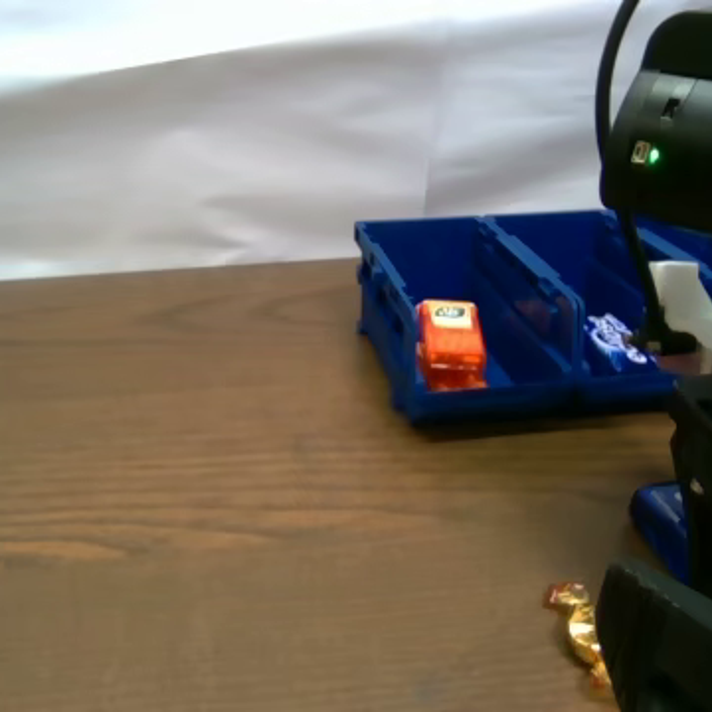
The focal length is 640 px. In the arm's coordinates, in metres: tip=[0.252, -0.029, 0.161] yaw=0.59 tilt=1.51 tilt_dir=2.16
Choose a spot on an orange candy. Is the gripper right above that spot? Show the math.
Orange candy: pixel (449, 349)
Where the gripper would land: below the picture
Error right in the picture ~ 0.090 m
Error up in the picture ~ 0.292 m
Picture right, in the arm's axes = (cos(yaw), sin(yaw)) = (cos(0.59), sin(0.59)) = (0.831, 0.556)
Picture up, in the arm's axes = (-sin(yaw), cos(yaw)) = (-0.556, 0.831)
Move = error right * picture right + error up * picture up = 0.090 * (0.831, 0.556) + 0.292 * (-0.556, 0.831) = (-0.088, 0.293) m
Target = tip + move = (0.252, -0.029) + (-0.088, 0.293) = (0.164, 0.264) m
Distance to move = sqrt((-0.088)**2 + 0.293**2) = 0.306 m
Lined up (within 0.02 m)? 0.306 >= 0.02, so no
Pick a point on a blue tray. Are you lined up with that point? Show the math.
Blue tray: pixel (536, 267)
Where the gripper would land: below the picture
Error right in the picture ~ 0.145 m
Error up in the picture ~ 0.324 m
Picture right, in the arm's axes = (cos(yaw), sin(yaw)) = (cos(0.59), sin(0.59)) = (0.831, 0.556)
Picture up, in the arm's axes = (-sin(yaw), cos(yaw)) = (-0.556, 0.831)
Move = error right * picture right + error up * picture up = 0.145 * (0.831, 0.556) + 0.324 * (-0.556, 0.831) = (-0.060, 0.350) m
Target = tip + move = (0.252, -0.029) + (-0.060, 0.350) = (0.192, 0.321) m
Distance to move = sqrt((-0.060)**2 + 0.350**2) = 0.355 m
Lined up (within 0.02 m)? 0.355 >= 0.02, so no
